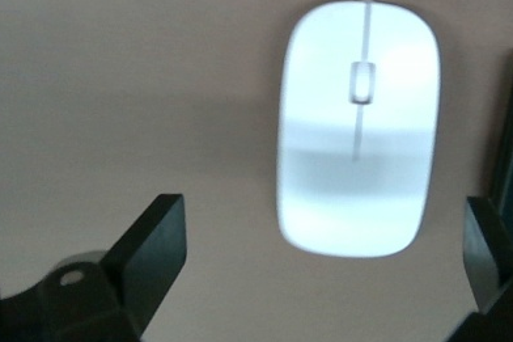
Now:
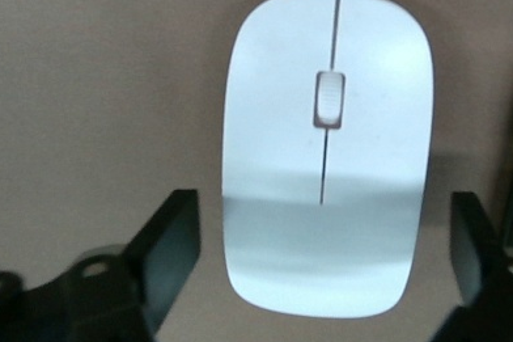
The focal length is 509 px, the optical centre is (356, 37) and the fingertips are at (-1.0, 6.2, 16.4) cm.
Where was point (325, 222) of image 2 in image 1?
[357, 175]
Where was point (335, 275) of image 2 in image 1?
[363, 217]
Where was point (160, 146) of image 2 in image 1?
[224, 122]
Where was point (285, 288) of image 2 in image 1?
[324, 232]
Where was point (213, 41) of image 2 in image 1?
[268, 40]
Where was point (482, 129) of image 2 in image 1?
[475, 106]
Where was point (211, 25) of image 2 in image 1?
[266, 28]
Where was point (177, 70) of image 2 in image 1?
[239, 62]
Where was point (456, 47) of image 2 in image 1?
[455, 43]
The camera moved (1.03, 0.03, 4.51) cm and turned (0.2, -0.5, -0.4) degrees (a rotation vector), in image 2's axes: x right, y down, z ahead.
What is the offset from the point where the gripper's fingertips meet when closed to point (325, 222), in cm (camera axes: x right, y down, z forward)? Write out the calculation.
Match in image 1: (357, 175)
Lens distortion: small
Corrected for the turn = (357, 175) rotated by (-0.2, 0.5, 0.4) degrees = (360, 177)
Shift in y = 177 − 222 = -45 px
Pixels from centre = 177 − 37 = 140 px
Depth = (focal length × move down − pixels from centre × move ahead) / shift = (509 × 0.03 − 140 × 4.51) / (-45) = (15.27 − 631.4) / (-45) = -616.13 / (-45) = 13.7 cm
Right of the camera = (x − centre x) × depth / focal length = (325 − 356) × 13.7 / 509 = -0.8 cm
Down from the camera = (y − centre y) × depth / focal length = (222 − 37) × 13.7 / 509 = 5.0 cm
Offset = (right, down, depth) − fingertips = (-0.8, 5.0, 13.7) − (-1.0, 6.2, 16.4) = (0.2, -1.2, -2.7) cm
Between the fingers? maybe
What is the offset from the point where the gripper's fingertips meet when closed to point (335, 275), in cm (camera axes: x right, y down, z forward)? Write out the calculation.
Match in image 1: (363, 217)
Lens distortion: small
Corrected for the turn = (363, 217) rotated by (-0.2, 0.5, 0.4) degrees = (366, 219)
Shift in y = 219 − 275 = -56 px
Pixels from centre = 219 − 37 = 182 px
Depth = (focal length × move down − pixels from centre × move ahead) / shift = (509 × 0.03 − 182 × 4.51) / (-56) = (15.27 − 820.82) / (-56) = -805.55 / (-56) = 14.4 cm
Right of the camera = (x − centre x) × depth / focal length = (335 − 356) × 14.4 / 509 = -0.6 cm
Down from the camera = (y − centre y) × depth / focal length = (275 − 37) × 14.4 / 509 = 6.7 cm
Offset = (right, down, depth) − fingertips = (-0.6, 6.7, 14.4) − (-1.0, 6.2, 16.4) = (0.4, 0.5, -2.0) cm
Between the fingers? yes
